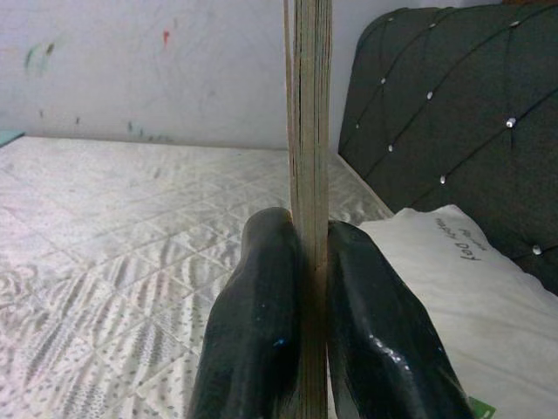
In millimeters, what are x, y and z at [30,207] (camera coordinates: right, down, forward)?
(-613, -7, 862)

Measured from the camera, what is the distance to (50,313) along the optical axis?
586 millimetres

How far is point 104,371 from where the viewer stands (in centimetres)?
50.8

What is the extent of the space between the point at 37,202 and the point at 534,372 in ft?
3.42

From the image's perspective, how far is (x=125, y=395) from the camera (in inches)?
18.87

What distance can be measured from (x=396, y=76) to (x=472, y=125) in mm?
369

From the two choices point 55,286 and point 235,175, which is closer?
point 55,286

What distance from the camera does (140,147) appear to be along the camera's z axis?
1.30m

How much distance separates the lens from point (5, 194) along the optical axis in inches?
35.55

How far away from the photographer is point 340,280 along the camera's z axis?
7.2cm

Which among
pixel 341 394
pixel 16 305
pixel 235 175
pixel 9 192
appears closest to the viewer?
pixel 341 394

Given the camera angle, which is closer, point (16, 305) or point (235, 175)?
point (16, 305)

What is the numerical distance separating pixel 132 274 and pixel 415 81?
2.795ft

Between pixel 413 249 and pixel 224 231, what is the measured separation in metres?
0.45

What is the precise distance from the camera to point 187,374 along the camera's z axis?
1.697 ft

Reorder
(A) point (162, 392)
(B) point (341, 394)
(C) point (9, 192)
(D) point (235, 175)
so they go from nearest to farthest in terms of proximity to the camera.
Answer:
(B) point (341, 394) → (A) point (162, 392) → (C) point (9, 192) → (D) point (235, 175)

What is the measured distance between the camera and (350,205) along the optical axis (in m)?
1.07

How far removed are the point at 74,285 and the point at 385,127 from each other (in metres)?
0.93

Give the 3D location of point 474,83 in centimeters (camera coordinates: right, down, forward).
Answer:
(41.4, -27.1, 75.2)

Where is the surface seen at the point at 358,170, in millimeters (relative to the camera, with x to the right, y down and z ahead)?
(281, -143, 1284)

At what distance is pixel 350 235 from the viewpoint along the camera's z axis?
0.09 metres

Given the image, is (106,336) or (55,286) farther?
(55,286)

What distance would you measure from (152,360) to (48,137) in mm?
1108
